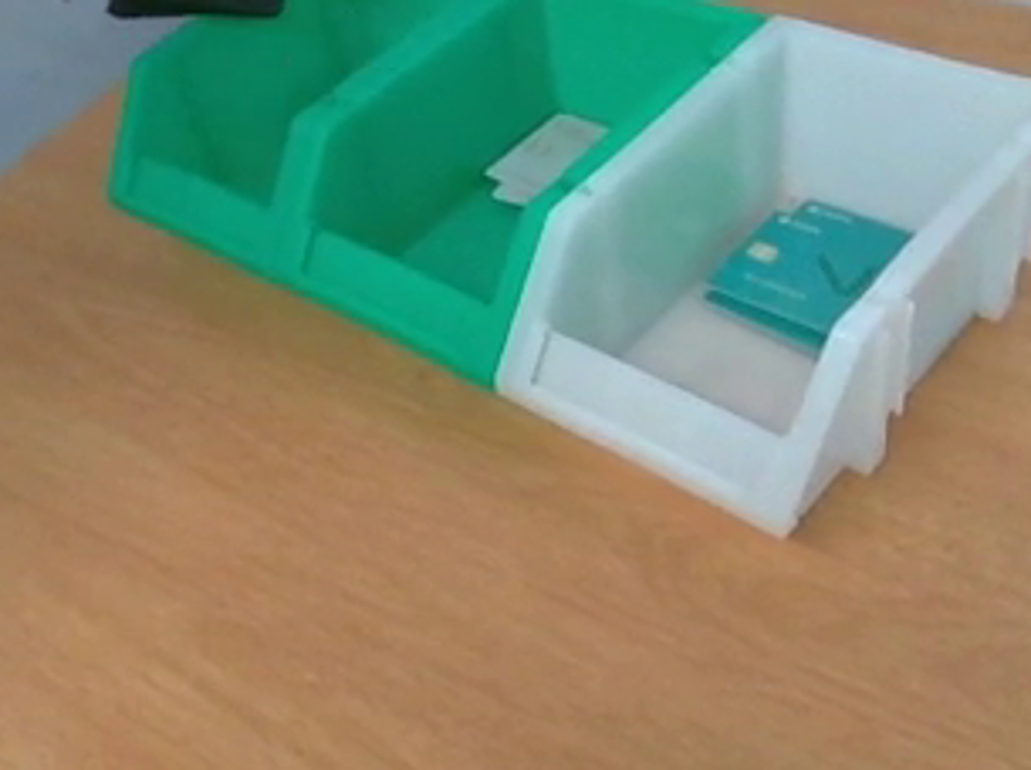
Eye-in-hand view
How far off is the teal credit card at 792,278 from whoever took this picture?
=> 51.0 cm
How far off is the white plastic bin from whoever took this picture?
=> 49.0 cm
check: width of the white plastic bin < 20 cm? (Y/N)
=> Y
